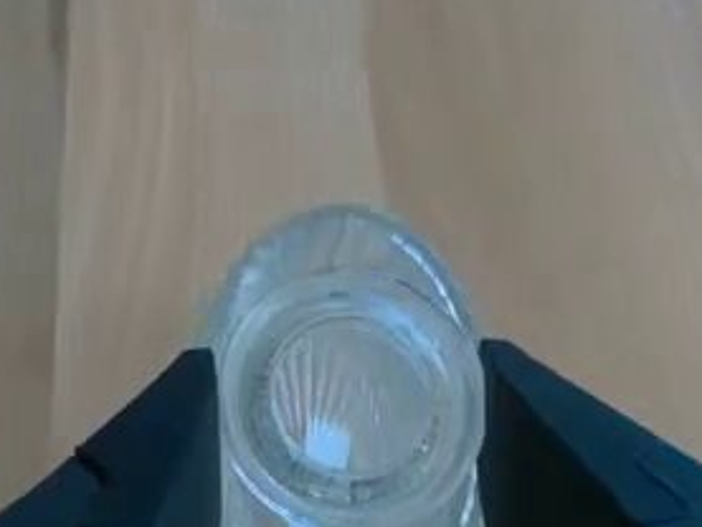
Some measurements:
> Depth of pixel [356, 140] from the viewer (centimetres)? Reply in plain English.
The range from the camera to pixel [356, 140] is 22.6 centimetres.
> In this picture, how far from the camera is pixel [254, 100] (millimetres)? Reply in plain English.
Measured from the camera, pixel [254, 100] is 227 millimetres away.
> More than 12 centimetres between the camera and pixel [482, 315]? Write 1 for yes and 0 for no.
1
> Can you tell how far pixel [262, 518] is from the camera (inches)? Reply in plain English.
Pixel [262, 518] is at a depth of 4.4 inches.
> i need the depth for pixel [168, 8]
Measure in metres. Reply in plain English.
Pixel [168, 8] is at a depth of 0.235 metres.
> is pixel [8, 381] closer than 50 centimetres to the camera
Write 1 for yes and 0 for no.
1
